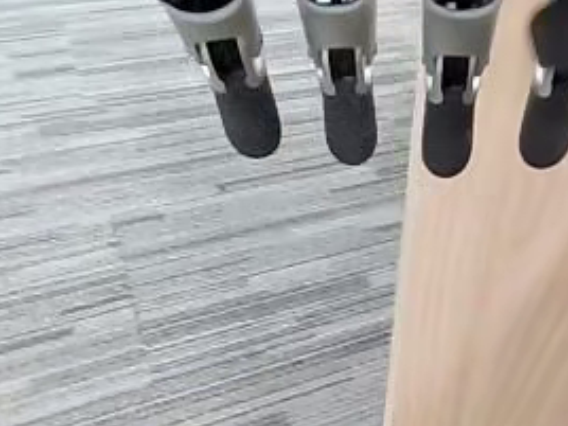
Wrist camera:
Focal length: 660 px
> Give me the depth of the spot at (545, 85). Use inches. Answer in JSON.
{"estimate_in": 5}
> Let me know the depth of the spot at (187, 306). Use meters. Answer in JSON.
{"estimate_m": 0.67}
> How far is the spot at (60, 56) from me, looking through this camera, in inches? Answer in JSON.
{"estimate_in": 40}
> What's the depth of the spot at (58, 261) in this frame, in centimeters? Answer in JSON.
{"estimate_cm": 71}
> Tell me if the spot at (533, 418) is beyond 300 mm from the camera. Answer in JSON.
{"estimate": true}
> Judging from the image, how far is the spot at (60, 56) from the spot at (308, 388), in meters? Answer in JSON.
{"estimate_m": 0.66}
